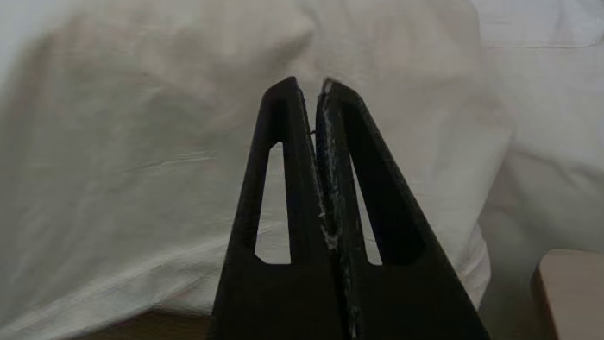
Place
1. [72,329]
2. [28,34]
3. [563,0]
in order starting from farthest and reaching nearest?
[563,0] → [72,329] → [28,34]

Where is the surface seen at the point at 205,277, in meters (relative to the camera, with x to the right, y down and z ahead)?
(-0.064, 0.070, 0.371)

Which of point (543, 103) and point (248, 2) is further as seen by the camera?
point (543, 103)

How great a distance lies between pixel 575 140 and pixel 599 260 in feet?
0.27

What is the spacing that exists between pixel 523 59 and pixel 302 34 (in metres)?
0.20

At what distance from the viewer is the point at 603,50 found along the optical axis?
0.43m

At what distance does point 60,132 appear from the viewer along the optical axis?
28.6 centimetres

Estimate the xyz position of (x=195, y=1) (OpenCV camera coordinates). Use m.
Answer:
(-0.056, -0.088, 0.283)

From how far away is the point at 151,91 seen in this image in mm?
292

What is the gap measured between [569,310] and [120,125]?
281mm

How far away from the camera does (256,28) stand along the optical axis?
0.29 metres

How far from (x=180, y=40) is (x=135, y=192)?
9.8cm

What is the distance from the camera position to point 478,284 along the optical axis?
13.73 inches

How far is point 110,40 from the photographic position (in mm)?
274

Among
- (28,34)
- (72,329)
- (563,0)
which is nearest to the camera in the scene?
(28,34)

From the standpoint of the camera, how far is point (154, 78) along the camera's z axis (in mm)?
288

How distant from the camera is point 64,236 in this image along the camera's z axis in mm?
320

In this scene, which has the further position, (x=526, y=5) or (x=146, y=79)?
(x=526, y=5)

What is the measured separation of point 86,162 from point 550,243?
31.8 centimetres

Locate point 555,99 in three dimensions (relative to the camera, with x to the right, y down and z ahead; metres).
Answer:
(0.180, -0.051, 0.405)

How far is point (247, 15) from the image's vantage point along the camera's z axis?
29.1 centimetres

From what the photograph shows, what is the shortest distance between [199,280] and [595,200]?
0.27m
